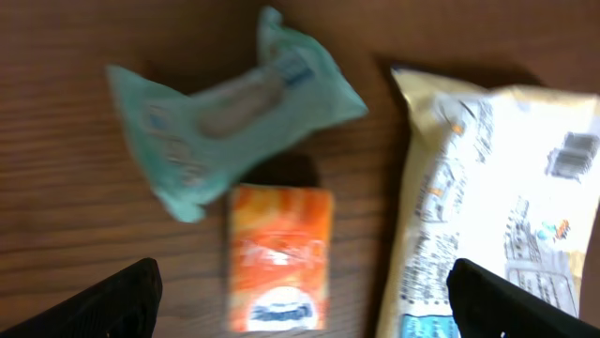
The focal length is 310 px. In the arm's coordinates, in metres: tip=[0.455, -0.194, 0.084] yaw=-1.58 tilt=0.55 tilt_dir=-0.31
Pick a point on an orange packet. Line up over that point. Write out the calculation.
Orange packet: at (279, 230)
Where the gripper would land: (279, 245)
Gap right in the picture ≈ 0.000 m
Gap up in the picture ≈ 0.008 m
Picture right, in the arm's axes = (cos(yaw), sin(yaw)) = (cos(-1.58), sin(-1.58)) = (-0.009, -1.000)
Picture up, in the arm's axes = (-sin(yaw), cos(yaw)) = (1.000, -0.009)
Move = gap right × picture right + gap up × picture up = 0.000 × (-0.009, -1.000) + 0.008 × (1.000, -0.009) = (0.008, 0.000) m
Target = tip + move = (0.455, -0.194) + (0.008, 0.000) = (0.463, -0.194) m
Length of the move = √(0.008² + 0.000²) = 0.008 m
Lined up to begin with (within 0.02 m)? 0.008 < 0.02, so yes
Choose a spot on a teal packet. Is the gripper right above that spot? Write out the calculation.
Teal packet: at (201, 135)
Where the gripper would land: (279, 245)
Gap right in the picture ≈ -0.037 m
Gap up in the picture ≈ 0.052 m
Picture right, in the arm's axes = (cos(yaw), sin(yaw)) = (cos(-1.58), sin(-1.58)) = (-0.009, -1.000)
Picture up, in the arm's axes = (-sin(yaw), cos(yaw)) = (1.000, -0.009)
Move = gap right × picture right + gap up × picture up = -0.037 × (-0.009, -1.000) + 0.052 × (1.000, -0.009) = (0.052, 0.037) m
Target = tip + move = (0.455, -0.194) + (0.052, 0.037) = (0.507, -0.157) m
Length of the move = √(0.052² + 0.037²) = 0.064 m
Lined up (within 0.02 m)? 0.064 ≥ 0.02, so no
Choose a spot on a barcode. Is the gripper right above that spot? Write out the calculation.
Barcode: at (572, 159)
Where the gripper would land: (279, 245)
Gap right in the picture ≈ 0.152 m
Gap up in the picture ≈ 0.045 m
Picture right, in the arm's axes = (cos(yaw), sin(yaw)) = (cos(-1.58), sin(-1.58)) = (-0.009, -1.000)
Picture up, in the arm's axes = (-sin(yaw), cos(yaw)) = (1.000, -0.009)
Move = gap right × picture right + gap up × picture up = 0.152 × (-0.009, -1.000) + 0.045 × (1.000, -0.009) = (0.044, -0.152) m
Target = tip + move = (0.455, -0.194) + (0.044, -0.152) = (0.499, -0.346) m
Length of the move = √(0.044² + (-0.152)²) = 0.158 m
Lined up (within 0.02 m)? 0.158 ≥ 0.02, so no
